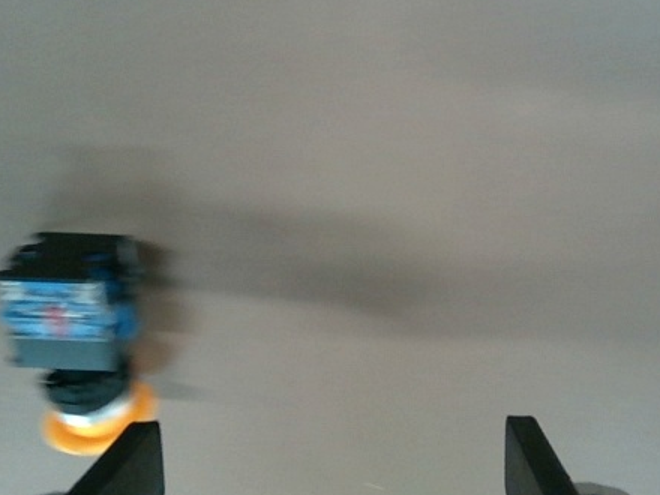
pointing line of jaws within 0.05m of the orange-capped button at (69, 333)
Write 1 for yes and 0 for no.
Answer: 0
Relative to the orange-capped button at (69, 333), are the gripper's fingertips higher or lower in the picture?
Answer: lower
